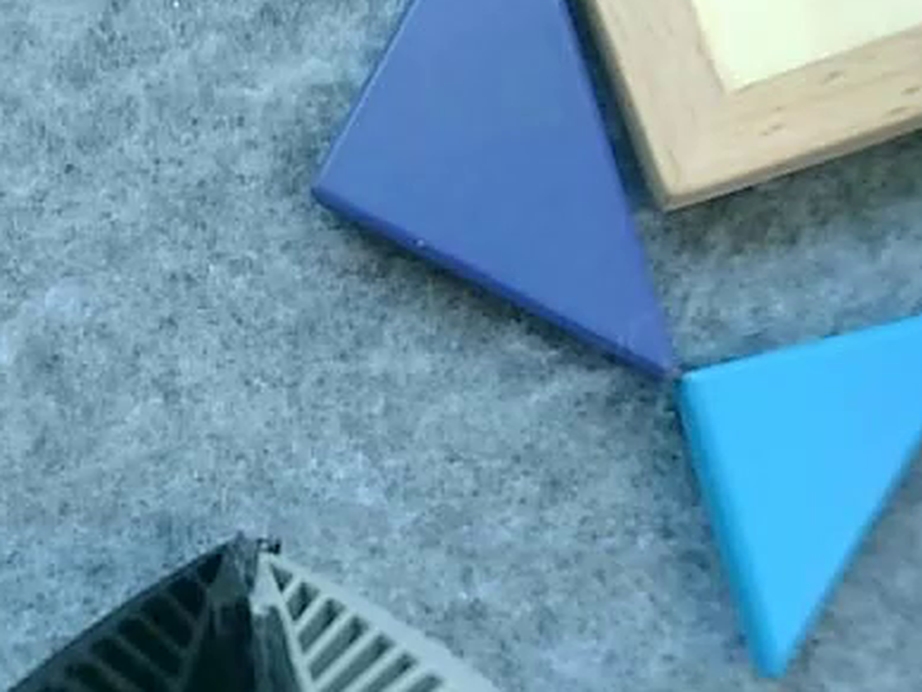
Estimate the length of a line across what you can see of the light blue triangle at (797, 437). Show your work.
Real size ≈ 2.3 cm
Edge pixels: (691, 373), (890, 493)
Size in the image = sqrt((890 - 691)^2 + (493 - 373)^2) = 232 px
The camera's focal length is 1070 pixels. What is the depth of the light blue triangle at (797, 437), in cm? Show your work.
Depth = focal length * real size / size in the image = 1070 * 2.3 / 232 = 10.6 cm
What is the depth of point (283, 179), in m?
0.135
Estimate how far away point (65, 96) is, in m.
0.141
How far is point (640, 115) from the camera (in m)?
0.119
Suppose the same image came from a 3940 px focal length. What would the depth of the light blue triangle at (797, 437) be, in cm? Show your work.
Depth = focal length * real size / size in the image = 3940 * 2.3 / 232 = 39.1 cm
